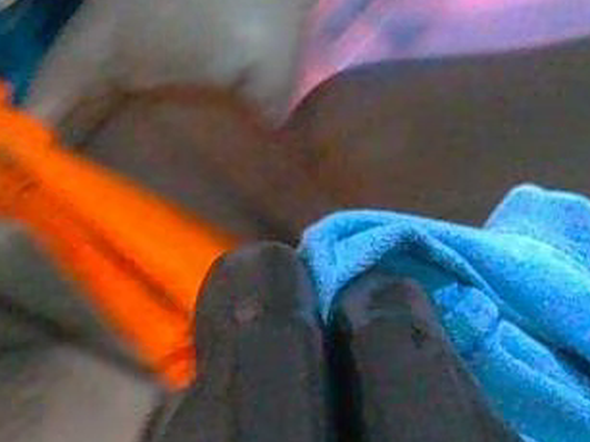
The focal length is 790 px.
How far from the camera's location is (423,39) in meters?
0.745

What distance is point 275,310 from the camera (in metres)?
0.076

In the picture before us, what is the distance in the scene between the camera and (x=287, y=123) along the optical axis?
32.83 inches

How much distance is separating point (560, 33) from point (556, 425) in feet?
2.042

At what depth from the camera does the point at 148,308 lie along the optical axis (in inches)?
27.64

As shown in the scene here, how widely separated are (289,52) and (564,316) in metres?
0.734

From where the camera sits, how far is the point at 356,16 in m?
0.827

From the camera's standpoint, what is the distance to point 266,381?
6.6 cm

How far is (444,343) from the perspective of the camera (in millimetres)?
76

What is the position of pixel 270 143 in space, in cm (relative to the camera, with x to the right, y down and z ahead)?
(-2.9, -8.6, 87.9)

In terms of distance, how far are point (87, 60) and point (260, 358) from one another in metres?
0.921

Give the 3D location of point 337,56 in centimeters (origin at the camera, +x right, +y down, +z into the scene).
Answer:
(4.1, -16.5, 79.8)

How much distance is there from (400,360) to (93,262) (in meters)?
0.652

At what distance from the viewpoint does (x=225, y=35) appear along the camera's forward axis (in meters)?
0.810

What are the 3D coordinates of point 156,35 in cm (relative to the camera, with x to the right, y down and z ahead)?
(-15.0, -19.8, 84.2)

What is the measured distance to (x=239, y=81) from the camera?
31.93 inches
